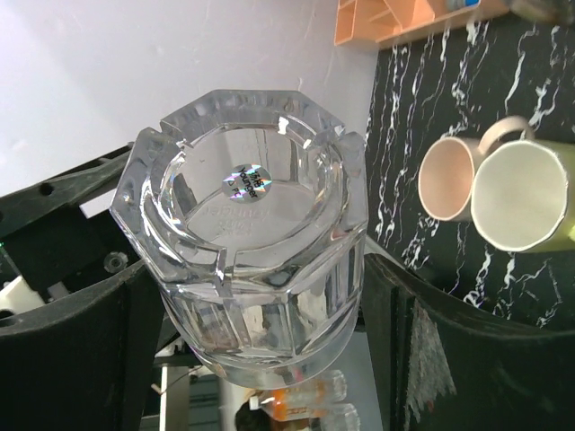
distance to pixel (x=374, y=107) minus distance to pixel (x=504, y=224): 0.43 metres
pixel (x=24, y=285) camera depth: 0.22 metres
d(pixel (x=327, y=386), pixel (x=374, y=107)): 0.66 metres
